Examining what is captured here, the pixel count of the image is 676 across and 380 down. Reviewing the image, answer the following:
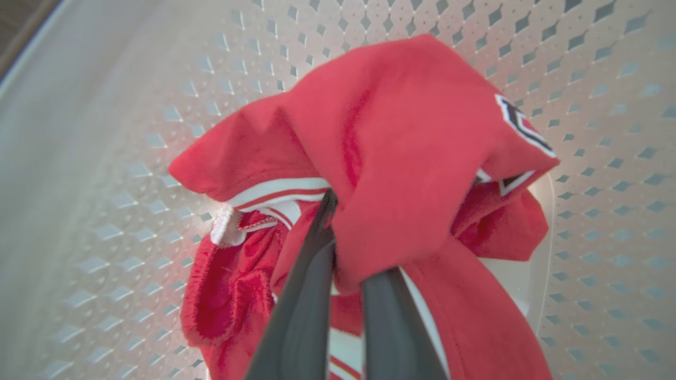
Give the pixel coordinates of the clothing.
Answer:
(401, 148)

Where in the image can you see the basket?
[105, 158]

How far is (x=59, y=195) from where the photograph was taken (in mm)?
73

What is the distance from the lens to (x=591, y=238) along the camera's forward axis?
143mm

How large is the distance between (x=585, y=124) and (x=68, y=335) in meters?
0.247

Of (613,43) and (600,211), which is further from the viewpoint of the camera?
(600,211)

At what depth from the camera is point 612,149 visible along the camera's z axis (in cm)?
13.0

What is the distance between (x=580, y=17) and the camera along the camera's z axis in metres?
0.099

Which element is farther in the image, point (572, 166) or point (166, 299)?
point (572, 166)

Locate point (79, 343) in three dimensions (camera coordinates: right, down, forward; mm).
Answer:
(-93, 58, 86)

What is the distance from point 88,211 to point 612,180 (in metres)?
0.237

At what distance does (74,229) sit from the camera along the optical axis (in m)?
0.079

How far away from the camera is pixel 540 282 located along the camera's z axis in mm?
164

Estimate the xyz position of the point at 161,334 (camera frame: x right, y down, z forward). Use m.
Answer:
(-0.084, 0.073, 0.119)

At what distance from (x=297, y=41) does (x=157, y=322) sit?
15.3 centimetres

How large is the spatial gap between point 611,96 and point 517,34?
5.3cm

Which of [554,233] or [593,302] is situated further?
[554,233]

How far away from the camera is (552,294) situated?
0.156 metres

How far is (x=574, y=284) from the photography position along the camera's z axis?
0.146 metres
